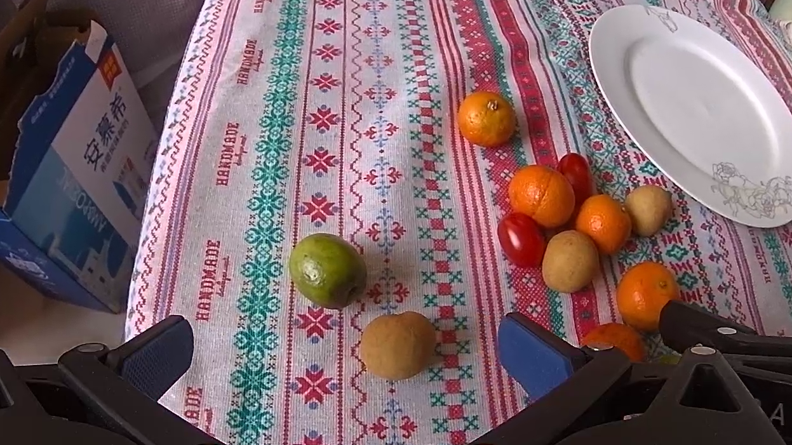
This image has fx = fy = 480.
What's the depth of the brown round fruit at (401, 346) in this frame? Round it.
17 centimetres.
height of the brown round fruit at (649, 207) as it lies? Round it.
2 centimetres.
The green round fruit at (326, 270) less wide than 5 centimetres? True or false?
True.
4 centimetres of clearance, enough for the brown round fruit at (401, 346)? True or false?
True.
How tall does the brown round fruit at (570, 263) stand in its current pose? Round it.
2 centimetres.
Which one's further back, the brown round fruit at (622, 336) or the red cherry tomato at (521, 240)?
The red cherry tomato.
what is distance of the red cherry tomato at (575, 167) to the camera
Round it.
23 centimetres.
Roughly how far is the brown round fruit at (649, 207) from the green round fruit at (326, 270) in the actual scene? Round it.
17 centimetres.
